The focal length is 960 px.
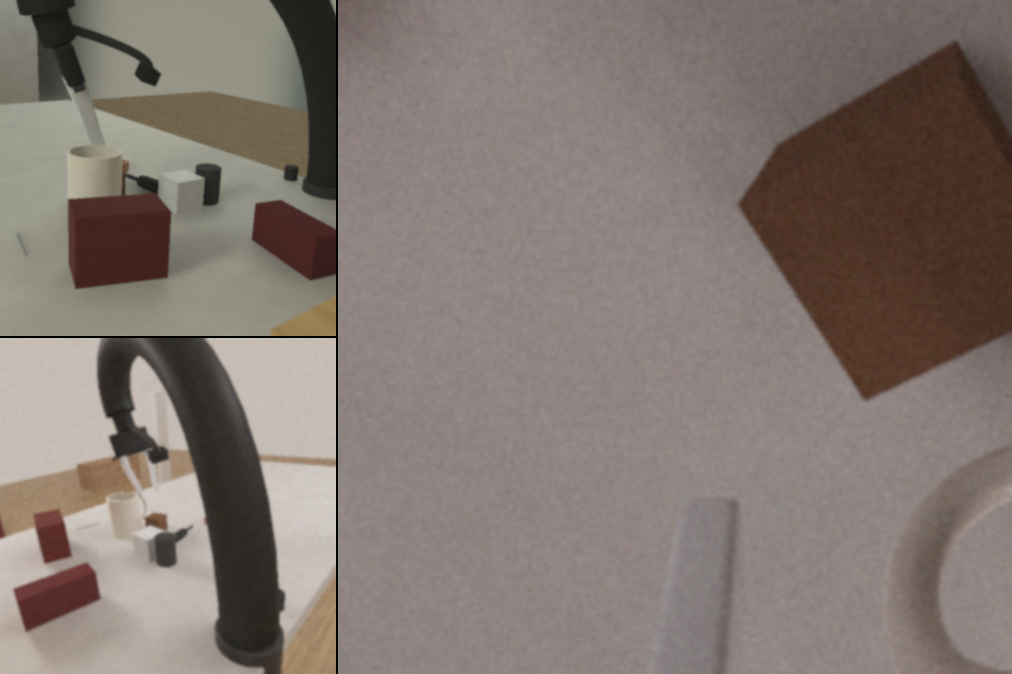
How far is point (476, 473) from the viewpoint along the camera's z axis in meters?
0.25

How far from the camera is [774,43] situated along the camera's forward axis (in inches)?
7.39

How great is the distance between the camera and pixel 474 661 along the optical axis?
0.28 meters

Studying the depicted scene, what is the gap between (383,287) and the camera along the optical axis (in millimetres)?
237

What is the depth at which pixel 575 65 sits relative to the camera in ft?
0.66

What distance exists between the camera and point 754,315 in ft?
0.71

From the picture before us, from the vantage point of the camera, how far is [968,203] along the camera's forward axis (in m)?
0.15
